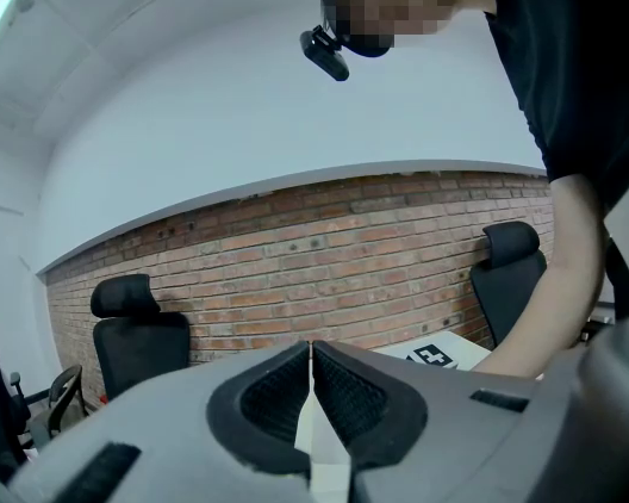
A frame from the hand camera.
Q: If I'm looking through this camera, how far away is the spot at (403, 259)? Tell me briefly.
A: The depth is 68.1 centimeters.
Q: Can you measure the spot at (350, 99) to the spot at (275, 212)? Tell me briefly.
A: Around 56.6 centimeters.
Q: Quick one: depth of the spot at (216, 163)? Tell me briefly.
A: The camera is 59.2 centimeters from the spot at (216, 163).
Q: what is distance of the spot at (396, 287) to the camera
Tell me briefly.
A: Somewhere near 67.0 centimeters.
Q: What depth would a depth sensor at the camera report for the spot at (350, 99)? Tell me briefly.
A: The spot at (350, 99) sits about 60.2 centimeters away.
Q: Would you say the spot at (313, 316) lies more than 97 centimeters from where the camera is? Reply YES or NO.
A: NO
